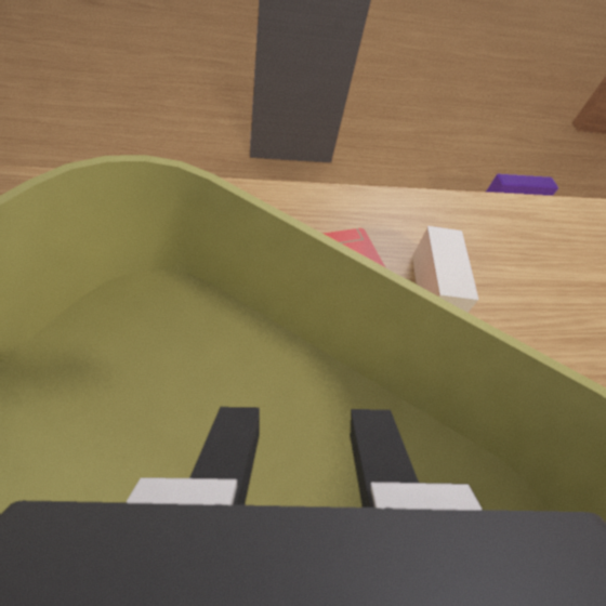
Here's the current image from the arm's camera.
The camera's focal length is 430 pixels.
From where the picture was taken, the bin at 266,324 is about 0.26m away.
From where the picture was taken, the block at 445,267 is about 0.27m away.
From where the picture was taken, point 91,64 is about 1.92m away.
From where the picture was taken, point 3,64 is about 1.82m away.
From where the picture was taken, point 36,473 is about 0.20m away.
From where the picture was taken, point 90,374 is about 0.23m away.
